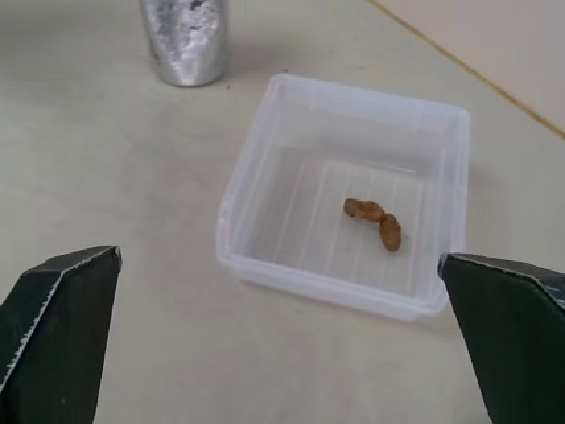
Along the camera's viewing axis, the spot at column 267, row 334 is nine inches out.
Along the camera's viewing axis, the spot at column 387, row 288 is ten inches out.
Along the camera's viewing axis, the spot at column 514, row 296 is three inches out.
